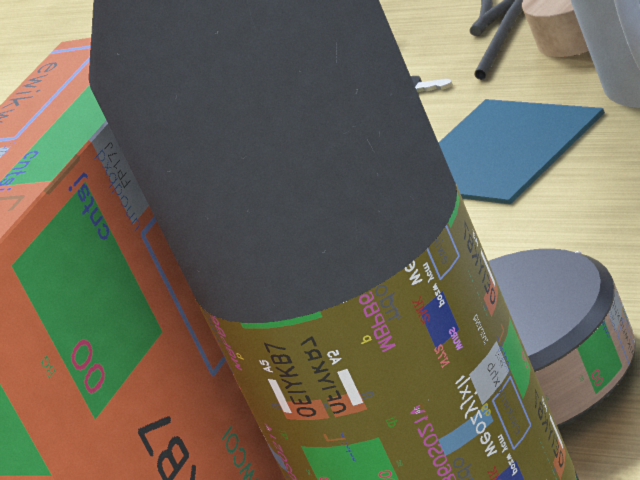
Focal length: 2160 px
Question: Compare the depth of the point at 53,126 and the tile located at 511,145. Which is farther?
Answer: the tile located at 511,145

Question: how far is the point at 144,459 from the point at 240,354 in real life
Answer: 4.4 cm

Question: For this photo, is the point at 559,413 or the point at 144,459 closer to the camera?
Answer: the point at 144,459

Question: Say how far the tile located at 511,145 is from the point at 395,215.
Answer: 38.5 cm

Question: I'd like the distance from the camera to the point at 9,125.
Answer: 68.2 cm

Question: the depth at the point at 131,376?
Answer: 65.7 cm

